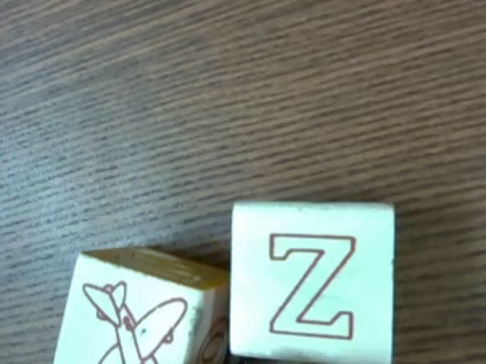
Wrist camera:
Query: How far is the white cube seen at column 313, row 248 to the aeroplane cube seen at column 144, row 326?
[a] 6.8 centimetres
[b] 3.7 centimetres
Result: b
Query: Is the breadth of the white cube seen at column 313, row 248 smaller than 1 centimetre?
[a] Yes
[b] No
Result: b
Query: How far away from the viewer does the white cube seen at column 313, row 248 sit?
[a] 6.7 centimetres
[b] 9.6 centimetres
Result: b
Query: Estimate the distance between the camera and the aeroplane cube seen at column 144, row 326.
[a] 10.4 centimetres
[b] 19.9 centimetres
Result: a
